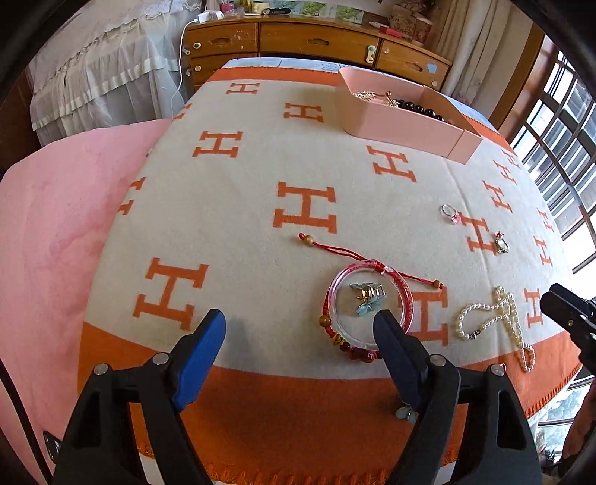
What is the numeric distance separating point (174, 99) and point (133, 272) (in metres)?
1.170

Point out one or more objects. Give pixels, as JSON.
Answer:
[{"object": "red bracelet", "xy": [367, 299]}]

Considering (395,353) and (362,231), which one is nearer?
(395,353)

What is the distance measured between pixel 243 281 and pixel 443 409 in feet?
0.411

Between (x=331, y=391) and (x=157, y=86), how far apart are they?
1.244m

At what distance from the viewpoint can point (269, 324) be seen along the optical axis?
0.425 ft

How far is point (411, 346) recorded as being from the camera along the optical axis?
0.256 feet

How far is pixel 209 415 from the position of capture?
10.1 cm

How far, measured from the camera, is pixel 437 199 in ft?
0.618

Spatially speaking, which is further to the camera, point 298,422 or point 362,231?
point 362,231

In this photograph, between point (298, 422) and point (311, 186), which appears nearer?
point (298, 422)

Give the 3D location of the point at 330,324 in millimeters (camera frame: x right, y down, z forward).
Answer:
(20, 43, 131)

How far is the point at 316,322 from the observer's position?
0.433 ft

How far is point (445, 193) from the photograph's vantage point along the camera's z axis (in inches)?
7.64

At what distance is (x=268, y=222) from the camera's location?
161 mm

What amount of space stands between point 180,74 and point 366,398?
1.325 meters

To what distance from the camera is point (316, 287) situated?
0.142 metres

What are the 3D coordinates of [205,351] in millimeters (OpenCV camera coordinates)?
(-39, 42, 86)
